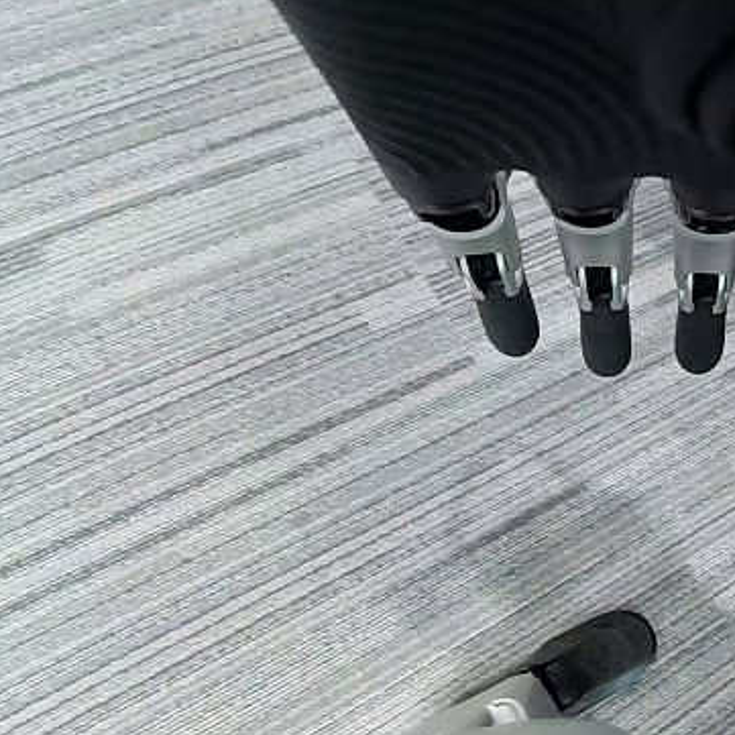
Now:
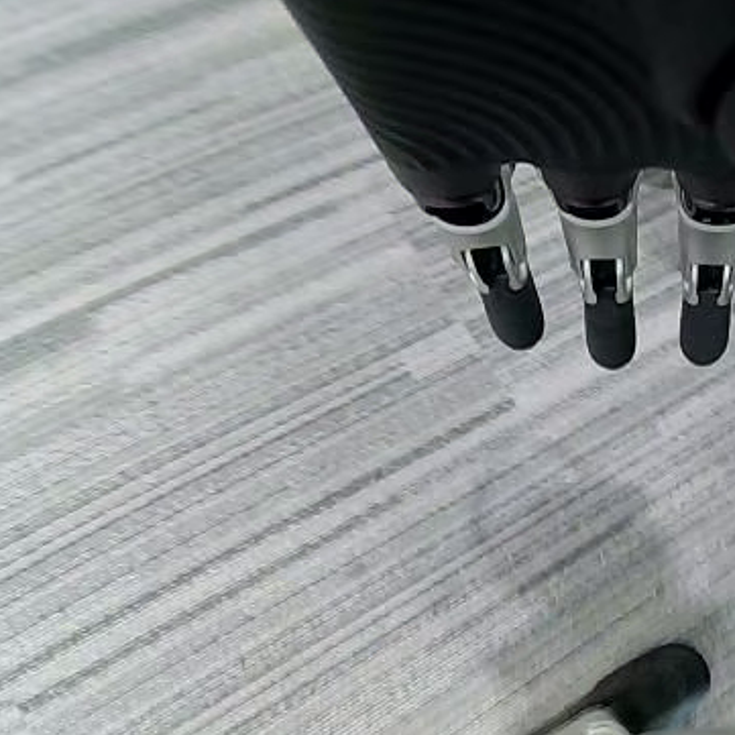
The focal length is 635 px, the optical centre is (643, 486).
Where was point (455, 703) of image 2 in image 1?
[394, 657]
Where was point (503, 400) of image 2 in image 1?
[462, 356]
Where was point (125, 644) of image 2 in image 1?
[55, 579]
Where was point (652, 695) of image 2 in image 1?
[596, 659]
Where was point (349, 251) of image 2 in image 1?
[310, 196]
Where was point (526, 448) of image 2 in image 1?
[482, 406]
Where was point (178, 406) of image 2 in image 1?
[124, 342]
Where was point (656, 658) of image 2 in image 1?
[603, 623]
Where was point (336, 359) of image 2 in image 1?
[291, 304]
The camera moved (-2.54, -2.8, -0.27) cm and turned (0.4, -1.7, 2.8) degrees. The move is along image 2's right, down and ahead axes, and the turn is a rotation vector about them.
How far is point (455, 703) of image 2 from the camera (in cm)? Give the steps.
In image 1: (394, 657)
Lens distortion: small
Without the rotation = (394, 657) rotated by (-0.4, 1.7, -2.8) degrees = (424, 671)
Disparity in y = 671 − 703 = -32 px
Pixels from centre = 671 − 486 = 185 px
Depth = (focal length × move down − pixels from centre × move ahead) ÷ disparity = (635 × (-2.8) − 185 × (-0.27)) ÷ (-32) = (-1778 − (-49.95)) ÷ (-32) = -1728.05 ÷ (-32) = 54.0 cm
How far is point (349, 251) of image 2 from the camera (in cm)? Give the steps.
In image 1: (310, 196)
Lens distortion: small
Without the rotation = (310, 196) rotated by (-0.4, 1.7, -2.8) degrees = (321, 222)
Disparity in y = 222 − 251 = -29 px
Pixels from centre = 222 − 486 = -264 px
Depth = (focal length × move down − pixels from centre × move ahead) ÷ disparity = (635 × (-2.8) − (-264) × (-0.27)) ÷ (-29) = (-1778 − 71.28) ÷ (-29) = -1849.28 ÷ (-29) = 63.8 cm
